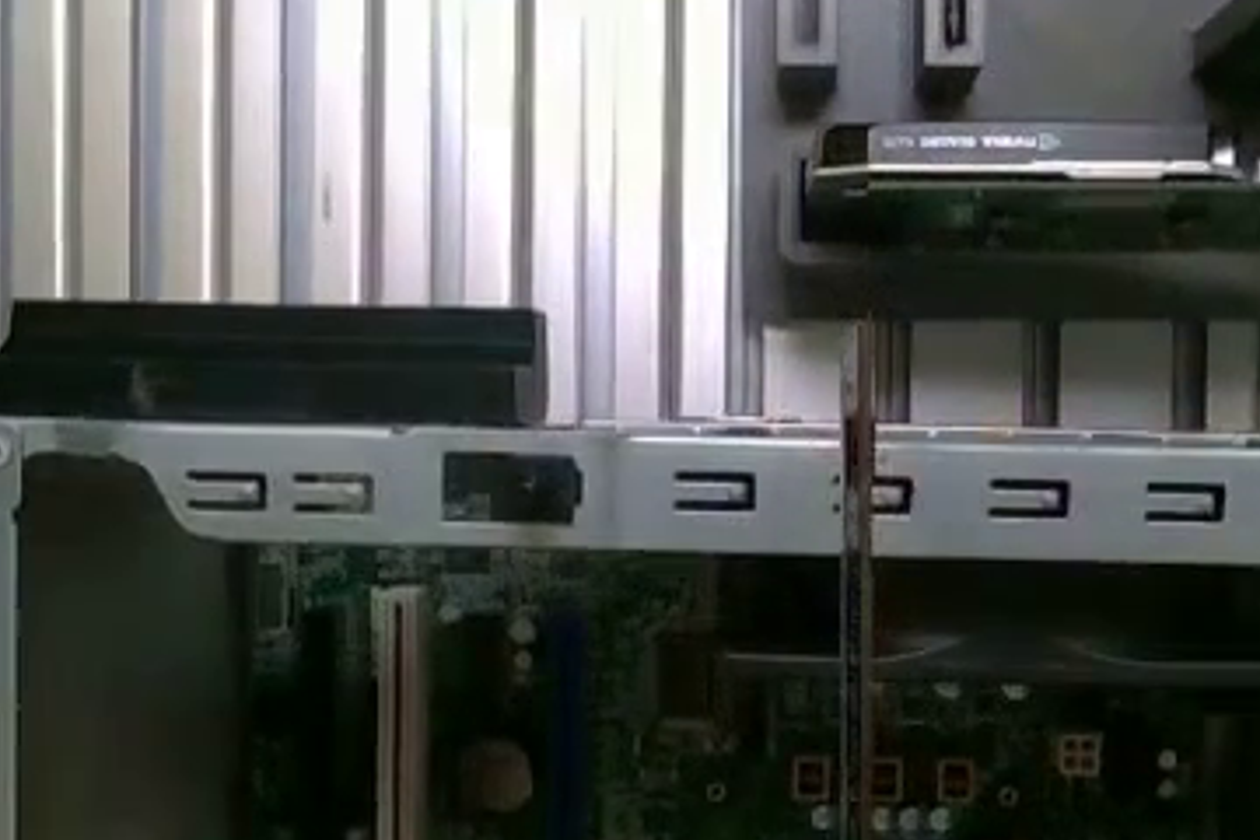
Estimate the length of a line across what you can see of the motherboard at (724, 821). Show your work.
True size ≈ 24.5 cm
Endpoints: (254, 827), (1209, 816)
Apparent size = √((1209 − 254)² + (827 − 816)²) = 955 px
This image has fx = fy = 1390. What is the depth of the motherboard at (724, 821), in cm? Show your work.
Depth = focal length × true size / apparent size = 1390 × 24.5 / 955 = 35.7 cm
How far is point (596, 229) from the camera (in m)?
0.360
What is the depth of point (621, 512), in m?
0.195
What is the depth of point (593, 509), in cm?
19.5
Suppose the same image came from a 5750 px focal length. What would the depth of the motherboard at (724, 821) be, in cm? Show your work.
Depth = focal length × true size / apparent size = 5750 × 24.5 / 955 = 147.5 cm
